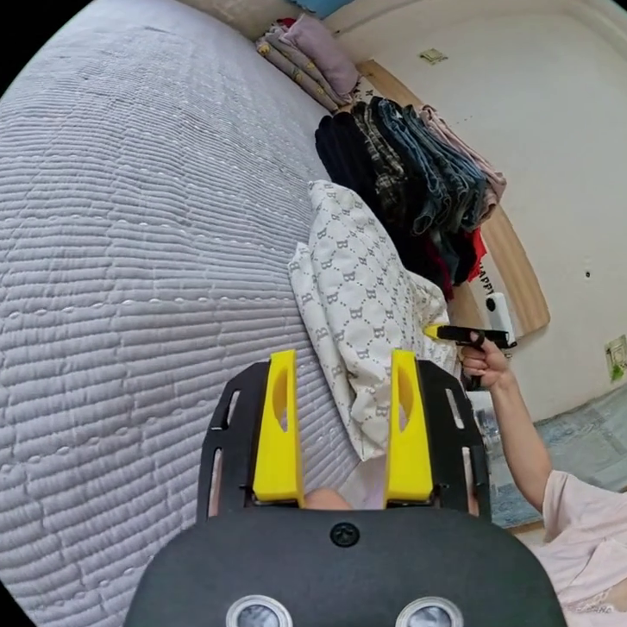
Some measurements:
**Question:** Say the depth of pixel (288, 481). Answer in mm. Reply in plain English.
**Answer:** 59 mm, roughly.

**Question:** Give the depth of pixel (202, 303) relative to the camera. Answer in mm. Reply in plain English.
**Answer:** It's 177 mm away.

**Question:** How far is pixel (226, 280) from where the picture was taken? Answer in mm. Reply in plain English.
**Answer:** Depth: 204 mm.

**Question:** Estimate the camera's range to pixel (310, 407). Answer in mm. Reply in plain English.
**Answer:** About 223 mm from the camera.

**Question:** Where along the depth axis is pixel (476, 372), counting from the camera? Answer in mm. Reply in plain English.
**Answer:** Roughly 340 mm.

**Question:** does the camera sit more than 220 mm from pixel (183, 434)
(Y/N)
**Answer:** N

